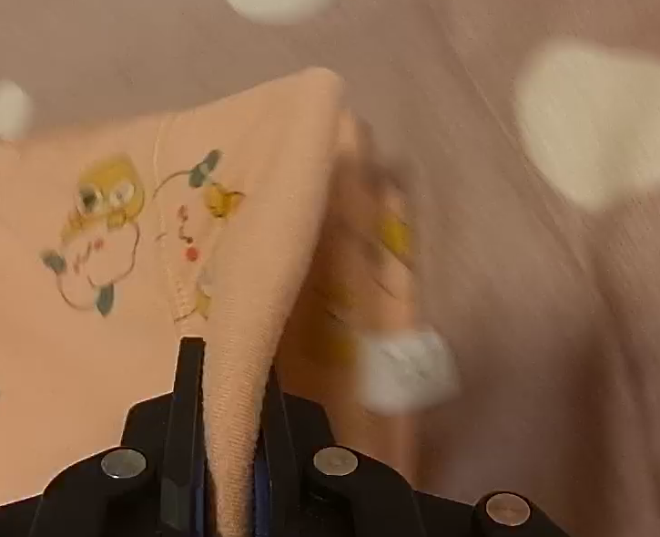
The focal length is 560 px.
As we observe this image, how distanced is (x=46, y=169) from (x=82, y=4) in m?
0.174

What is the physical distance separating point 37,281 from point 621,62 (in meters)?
0.213

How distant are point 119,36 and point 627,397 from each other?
28.6cm

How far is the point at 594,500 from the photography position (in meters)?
0.125

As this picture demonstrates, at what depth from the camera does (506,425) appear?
140mm

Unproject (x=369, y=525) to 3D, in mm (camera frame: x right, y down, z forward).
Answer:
(6, 33, 67)

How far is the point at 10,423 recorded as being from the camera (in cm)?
13.5

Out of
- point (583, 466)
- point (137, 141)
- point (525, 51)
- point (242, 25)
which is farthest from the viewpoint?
point (242, 25)

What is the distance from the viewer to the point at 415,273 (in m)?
0.162

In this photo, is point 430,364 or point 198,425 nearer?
point 198,425

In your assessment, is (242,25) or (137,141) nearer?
(137,141)

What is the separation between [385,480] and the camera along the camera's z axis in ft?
0.248

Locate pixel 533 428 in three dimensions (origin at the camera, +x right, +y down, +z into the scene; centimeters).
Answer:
(5.5, 4.3, 13.8)

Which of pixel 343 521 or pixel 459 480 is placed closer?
pixel 343 521

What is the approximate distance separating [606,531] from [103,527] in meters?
0.121

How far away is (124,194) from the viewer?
0.150 metres

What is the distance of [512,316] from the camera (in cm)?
15.2

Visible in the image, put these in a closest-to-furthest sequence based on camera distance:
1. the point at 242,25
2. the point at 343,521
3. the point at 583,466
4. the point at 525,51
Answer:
the point at 343,521 < the point at 583,466 < the point at 525,51 < the point at 242,25

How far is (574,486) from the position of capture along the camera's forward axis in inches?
5.06

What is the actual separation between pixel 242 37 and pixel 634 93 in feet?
0.579

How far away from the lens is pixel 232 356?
0.323 feet

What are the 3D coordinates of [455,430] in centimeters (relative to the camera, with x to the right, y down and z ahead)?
(3.4, 4.3, 14.2)
